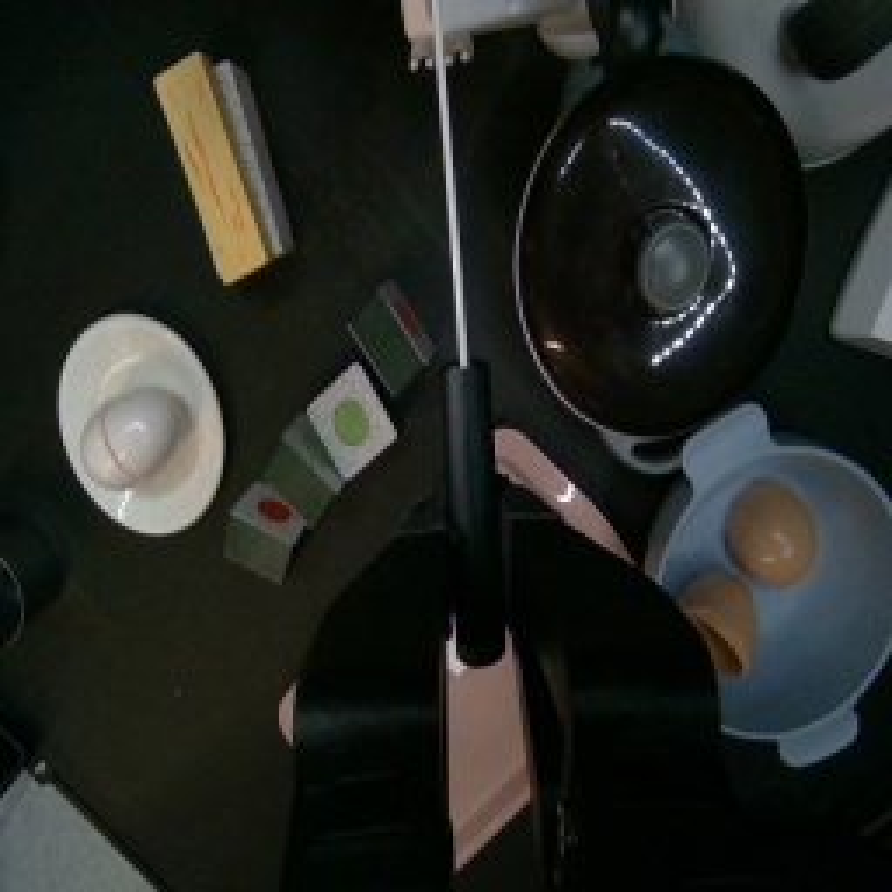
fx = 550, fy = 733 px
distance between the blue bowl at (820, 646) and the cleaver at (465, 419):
277 mm.
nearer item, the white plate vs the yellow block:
The yellow block.
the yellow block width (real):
41 mm.
